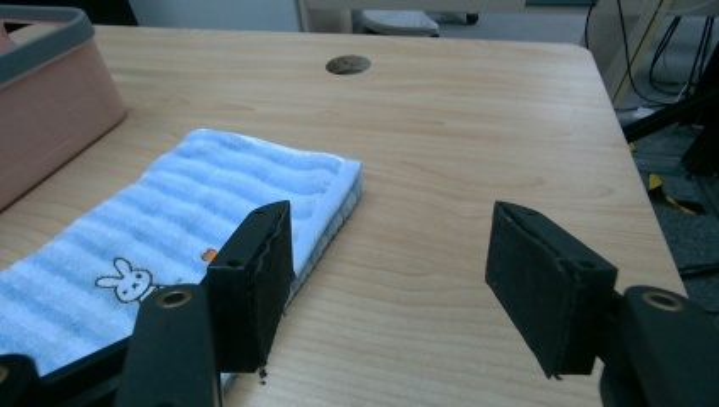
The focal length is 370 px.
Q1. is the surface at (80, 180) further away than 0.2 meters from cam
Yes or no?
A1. Yes

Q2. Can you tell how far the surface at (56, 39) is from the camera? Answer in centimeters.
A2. Approximately 27.1 centimeters

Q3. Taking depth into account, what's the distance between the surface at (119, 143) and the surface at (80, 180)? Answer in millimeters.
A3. Approximately 49 millimeters

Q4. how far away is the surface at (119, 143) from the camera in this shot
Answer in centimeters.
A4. Approximately 31.8 centimeters

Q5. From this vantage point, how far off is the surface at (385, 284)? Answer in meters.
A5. Approximately 0.202 meters

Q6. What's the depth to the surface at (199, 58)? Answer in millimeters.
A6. Approximately 438 millimeters

